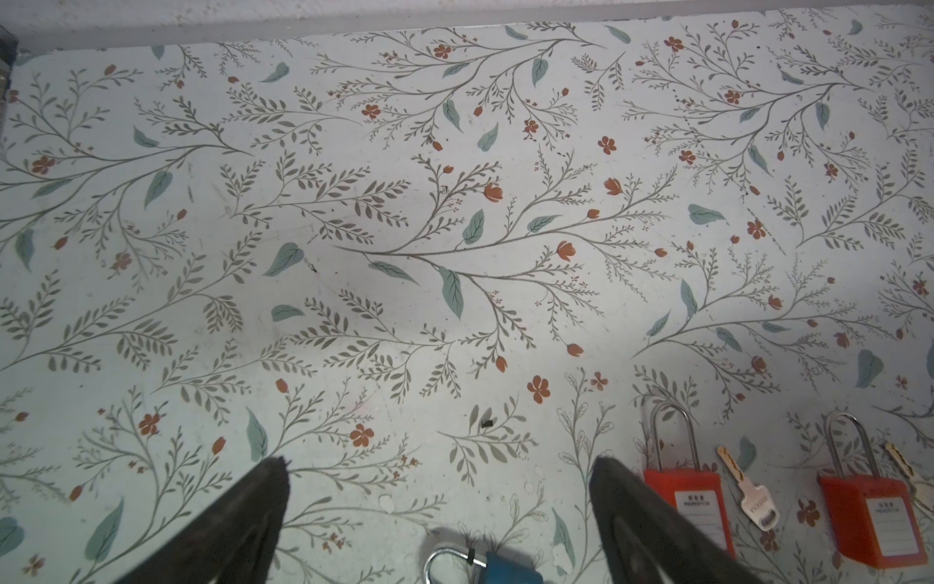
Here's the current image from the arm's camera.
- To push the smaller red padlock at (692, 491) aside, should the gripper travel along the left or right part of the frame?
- right
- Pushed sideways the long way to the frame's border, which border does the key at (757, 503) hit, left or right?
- left
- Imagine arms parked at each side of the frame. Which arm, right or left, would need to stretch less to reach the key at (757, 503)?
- right
